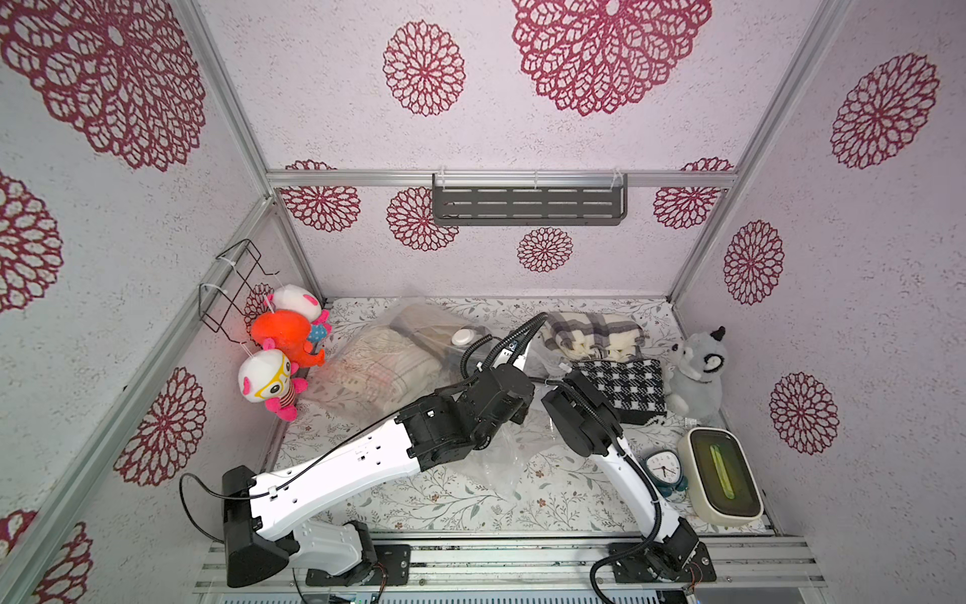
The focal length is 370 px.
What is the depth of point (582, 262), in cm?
118.4
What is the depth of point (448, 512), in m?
0.823
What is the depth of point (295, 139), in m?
0.883
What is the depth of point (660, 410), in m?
0.918
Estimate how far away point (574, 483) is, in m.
0.864
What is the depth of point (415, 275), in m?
1.208
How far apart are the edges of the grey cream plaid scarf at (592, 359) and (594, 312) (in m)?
0.152
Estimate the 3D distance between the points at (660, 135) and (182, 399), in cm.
116.7
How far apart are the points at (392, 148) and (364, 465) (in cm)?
76.6
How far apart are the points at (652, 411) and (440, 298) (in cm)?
71.1
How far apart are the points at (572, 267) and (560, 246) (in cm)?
9.7
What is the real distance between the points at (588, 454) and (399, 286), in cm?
82.5
